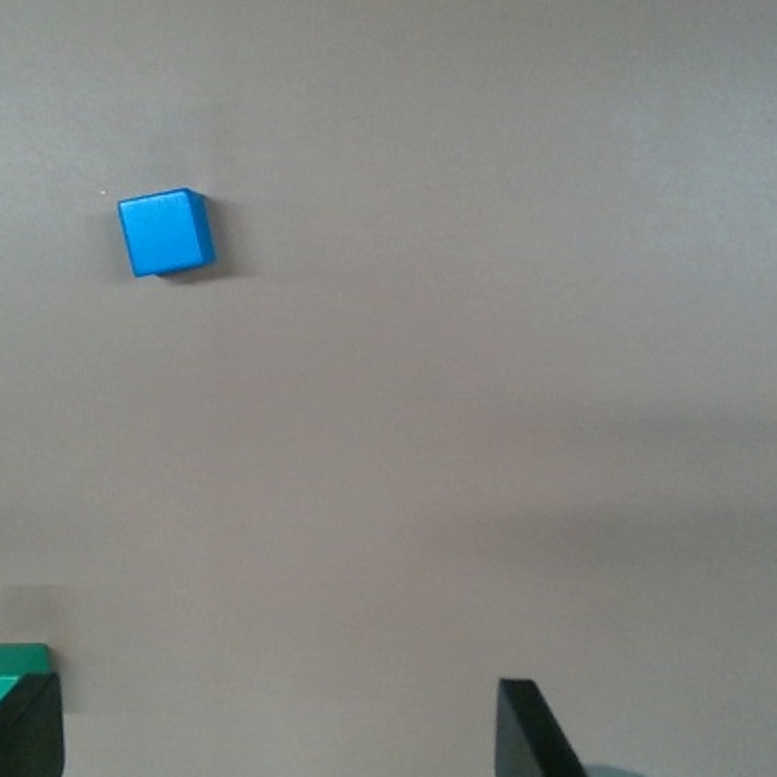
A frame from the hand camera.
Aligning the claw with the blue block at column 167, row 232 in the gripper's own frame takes 9.6 centimeters left and 14.9 centimeters up.
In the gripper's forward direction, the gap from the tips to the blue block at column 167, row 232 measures 34.1 centimeters.
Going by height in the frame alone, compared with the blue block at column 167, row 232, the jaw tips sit lower.
